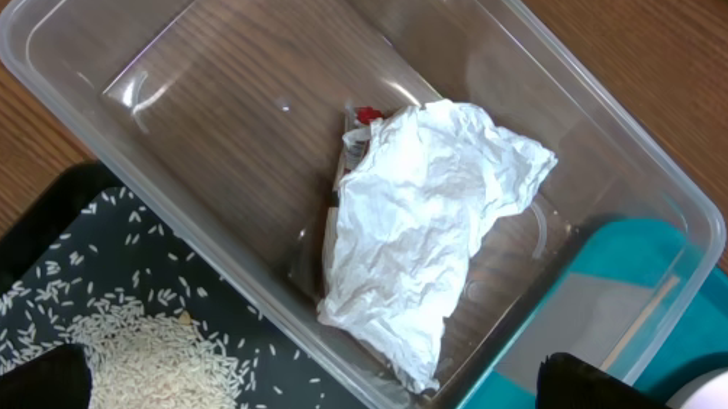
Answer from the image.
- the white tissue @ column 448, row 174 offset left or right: right: 0.078 m
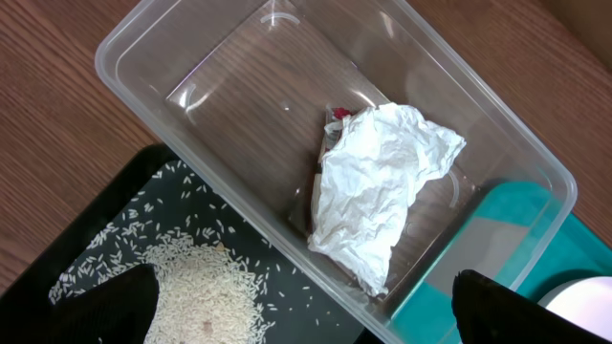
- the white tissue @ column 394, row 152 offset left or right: right: 0.078 m
